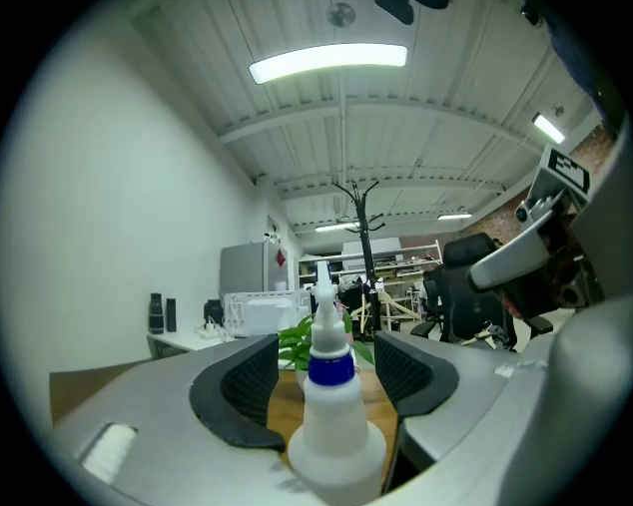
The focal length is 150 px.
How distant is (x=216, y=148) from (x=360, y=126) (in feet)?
5.438

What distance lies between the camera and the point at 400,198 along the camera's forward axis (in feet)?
9.341

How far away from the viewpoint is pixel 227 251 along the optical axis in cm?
133.5

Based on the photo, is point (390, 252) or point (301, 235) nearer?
point (390, 252)

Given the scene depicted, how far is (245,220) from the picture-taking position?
180.4 centimetres

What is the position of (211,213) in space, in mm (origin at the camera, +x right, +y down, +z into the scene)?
(-985, -376, 1228)

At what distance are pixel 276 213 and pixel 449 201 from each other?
3896 mm

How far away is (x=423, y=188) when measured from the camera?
2.311 m

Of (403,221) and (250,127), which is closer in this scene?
(250,127)

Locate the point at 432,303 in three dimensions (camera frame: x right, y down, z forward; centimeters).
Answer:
(200.5, 87.9, 214.5)

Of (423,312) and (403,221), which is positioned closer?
(423,312)

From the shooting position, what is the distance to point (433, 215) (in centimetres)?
335.2

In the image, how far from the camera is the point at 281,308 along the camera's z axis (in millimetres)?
609

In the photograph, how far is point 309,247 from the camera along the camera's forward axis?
3.848 m

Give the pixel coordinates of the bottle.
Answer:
(331, 422)

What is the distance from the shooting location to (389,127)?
1424mm

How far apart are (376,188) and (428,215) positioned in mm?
2183

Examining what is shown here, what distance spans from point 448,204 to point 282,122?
3996 mm
